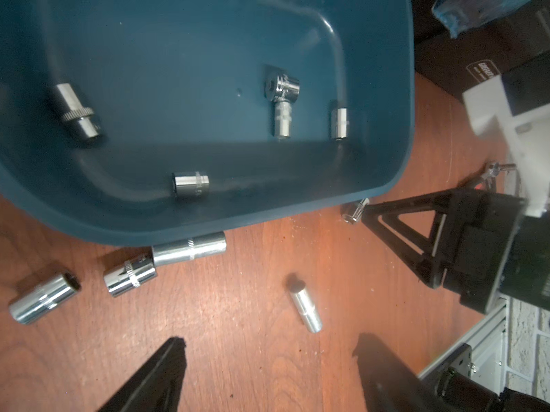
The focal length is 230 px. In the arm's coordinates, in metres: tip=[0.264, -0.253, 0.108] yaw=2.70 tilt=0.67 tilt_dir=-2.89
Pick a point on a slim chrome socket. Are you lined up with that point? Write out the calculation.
Slim chrome socket: pixel (52, 292)
Going straight down, the gripper lands at: (208, 271)
Error right in the picture ≈ -0.086 m
Error up in the picture ≈ 0.008 m (as if seen from straight overhead; perspective puts the point's pixel below the landing spot)
Picture right, in the arm's axes = (cos(yaw), sin(yaw)) = (cos(2.70), sin(2.70)) = (-0.904, 0.427)
Picture up, in the arm's axes = (-sin(yaw), cos(yaw)) = (-0.427, -0.904)
Move = error right × picture right + error up × picture up = -0.086 × (-0.904, 0.427) + 0.008 × (-0.427, -0.904) = (0.074, -0.044) m
New position = tip + move = (0.264, -0.253) + (0.074, -0.044) = (0.338, -0.297) m
Length of the move = √(0.074² + (-0.044)²) = 0.086 m
Lined up (within 0.02 m)? 0.086 ≥ 0.02, so no
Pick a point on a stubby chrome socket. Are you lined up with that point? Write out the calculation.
Stubby chrome socket: pixel (282, 86)
Going straight down, the gripper lands at: (208, 271)
Error right in the picture ≈ 0.053 m
Error up in the picture ≈ 0.133 m
Picture right, in the arm's axes = (cos(yaw), sin(yaw)) = (cos(2.70), sin(2.70)) = (-0.904, 0.427)
Picture up, in the arm's axes = (-sin(yaw), cos(yaw)) = (-0.427, -0.904)
Move = error right × picture right + error up × picture up = 0.053 × (-0.904, 0.427) + 0.133 × (-0.427, -0.904) = (-0.105, -0.098) m
New position = tip + move = (0.264, -0.253) + (-0.105, -0.098) = (0.159, -0.351) m
Length of the move = √((-0.105)² + (-0.098)²) = 0.144 m
Lined up (within 0.02 m)? 0.144 ≥ 0.02, so no
